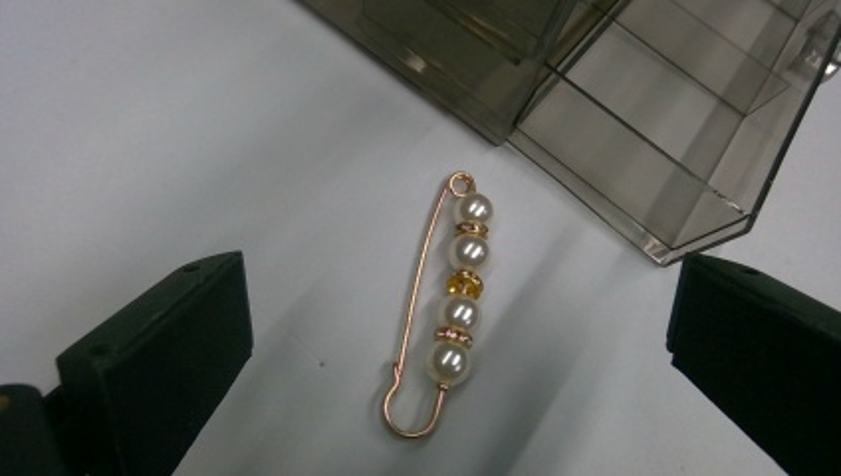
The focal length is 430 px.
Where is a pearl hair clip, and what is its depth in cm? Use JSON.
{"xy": [447, 361], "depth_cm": 10.7}
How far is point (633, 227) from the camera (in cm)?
13.5
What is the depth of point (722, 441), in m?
0.119
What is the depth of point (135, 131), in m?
0.127
